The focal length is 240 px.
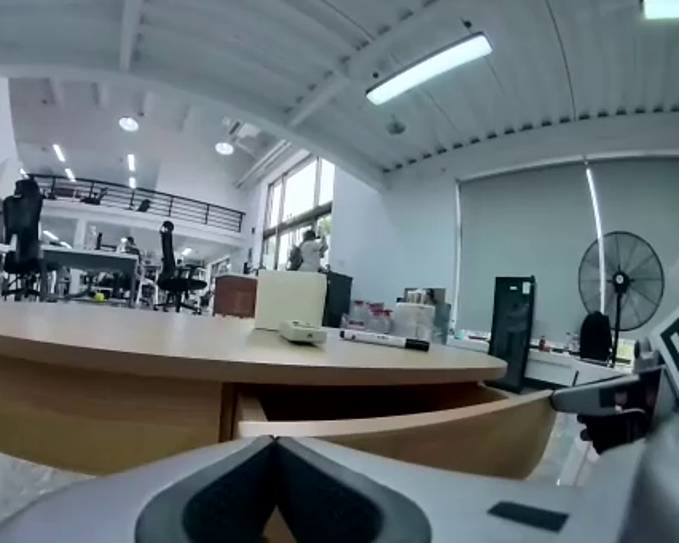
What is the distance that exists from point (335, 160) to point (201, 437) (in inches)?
149.20

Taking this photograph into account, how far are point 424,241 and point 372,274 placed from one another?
101.3cm

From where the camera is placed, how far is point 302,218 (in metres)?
6.063

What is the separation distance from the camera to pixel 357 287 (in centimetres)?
434.8

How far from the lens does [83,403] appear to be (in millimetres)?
102

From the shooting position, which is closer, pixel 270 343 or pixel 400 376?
pixel 400 376

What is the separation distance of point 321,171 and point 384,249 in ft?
9.667

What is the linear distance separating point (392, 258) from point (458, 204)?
1.245m

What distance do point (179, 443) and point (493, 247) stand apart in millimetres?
3729

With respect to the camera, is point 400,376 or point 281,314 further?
point 281,314

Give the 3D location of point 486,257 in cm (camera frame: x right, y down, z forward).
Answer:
(195.1, -23.9, 316.9)

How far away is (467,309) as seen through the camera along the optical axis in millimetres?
3176

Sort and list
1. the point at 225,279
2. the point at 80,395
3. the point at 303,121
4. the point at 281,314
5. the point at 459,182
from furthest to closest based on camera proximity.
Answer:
the point at 459,182
the point at 303,121
the point at 225,279
the point at 281,314
the point at 80,395

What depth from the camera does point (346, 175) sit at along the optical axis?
16.632ft

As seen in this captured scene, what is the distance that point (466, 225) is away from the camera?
3.428 metres

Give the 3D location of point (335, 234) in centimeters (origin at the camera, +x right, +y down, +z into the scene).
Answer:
(-7.0, -74.9, 503.5)

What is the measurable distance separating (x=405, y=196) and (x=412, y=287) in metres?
1.465

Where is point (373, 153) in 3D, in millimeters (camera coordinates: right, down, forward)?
(570, -1809, 3743)

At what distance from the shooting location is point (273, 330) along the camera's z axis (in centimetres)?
39.4

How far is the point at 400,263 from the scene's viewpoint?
151.33 inches

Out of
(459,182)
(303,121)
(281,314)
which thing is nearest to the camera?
(281,314)

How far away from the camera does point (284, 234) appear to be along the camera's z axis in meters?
6.361

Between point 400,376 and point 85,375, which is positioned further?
point 400,376
